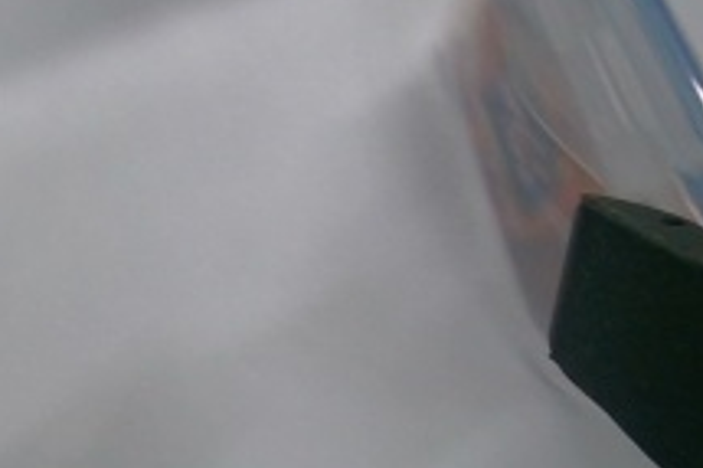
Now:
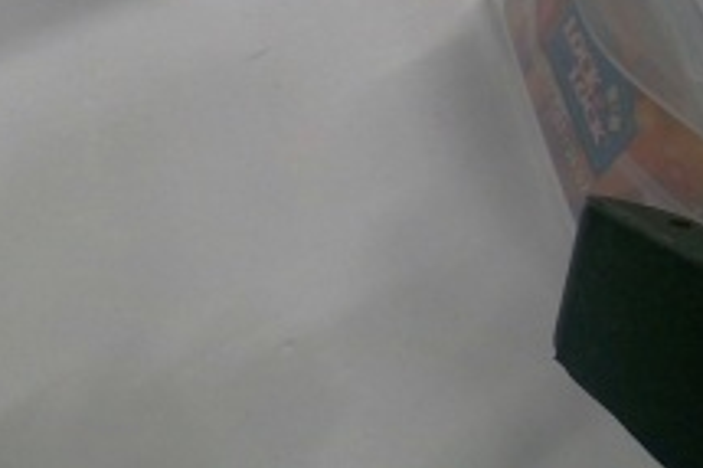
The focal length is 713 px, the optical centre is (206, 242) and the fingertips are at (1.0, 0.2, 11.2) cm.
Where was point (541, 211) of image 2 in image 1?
[482, 248]
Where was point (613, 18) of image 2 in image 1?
[537, 78]
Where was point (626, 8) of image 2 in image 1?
[546, 74]
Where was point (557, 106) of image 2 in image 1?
[495, 153]
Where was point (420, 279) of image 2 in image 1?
[378, 307]
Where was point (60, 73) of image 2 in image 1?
[47, 106]
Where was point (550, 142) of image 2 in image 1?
[489, 184]
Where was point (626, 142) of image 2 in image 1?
[549, 188]
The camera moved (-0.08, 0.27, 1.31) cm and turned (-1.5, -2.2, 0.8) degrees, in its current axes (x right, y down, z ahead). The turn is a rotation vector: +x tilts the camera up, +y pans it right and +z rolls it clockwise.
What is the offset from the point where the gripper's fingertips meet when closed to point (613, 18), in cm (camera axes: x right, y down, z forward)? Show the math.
In image 1: (537, 78)
Lens distortion: small
With the camera's turn undone = (537, 78) rotated by (1.5, 2.2, -0.8) degrees = (571, 50)
Disparity in x = 571 - 613 = -42 px
Pixels from centre = 571 - 206 = 365 px
Depth = (focal length * move right - pixels from centre * move ahead) / disparity = (713 * (-0.08) - 365 * 1.31) / (-42) = (-57.04 - 478.15) / (-42) = -535.19 / (-42) = 12.7 cm
Right of the camera = (x - centre x) * depth / focal length = (613 - 206) * 12.7 / 713 = 7.2 cm
Down from the camera = (y - centre y) * depth / focal length = (18 - 242) * 12.7 / 713 = -4.0 cm
Offset = (right, down, depth) - fingertips = (7.2, -4.0, 12.7) - (1.0, 0.2, 11.2) = (6.2, -4.2, 1.5) cm
Would closing now pinch that exact spot? no
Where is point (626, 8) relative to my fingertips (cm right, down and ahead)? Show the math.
In image 1: (546, 74)
Lens distortion: small
With the camera's turn undone = (546, 74) rotated by (1.5, 2.2, -0.8) degrees = (580, 46)
Disparity in x = 580 - 626 = -46 px
Pixels from centre = 580 - 206 = 374 px
Depth = (focal length * move right - pixels from centre * move ahead) / disparity = (713 * (-0.08) - 374 * 1.31) / (-46) = (-57.04 - 489.94) / (-46) = -546.98 / (-46) = 11.9 cm
Right of the camera = (x - centre x) * depth / focal length = (626 - 206) * 11.9 / 713 = 7.0 cm
Down from the camera = (y - centre y) * depth / focal length = (8 - 242) * 11.9 / 713 = -3.9 cm
Offset = (right, down, depth) - fingertips = (7.0, -3.9, 11.9) - (1.0, 0.2, 11.2) = (6.0, -4.1, 0.7) cm
Would closing now pinch that exact spot? no
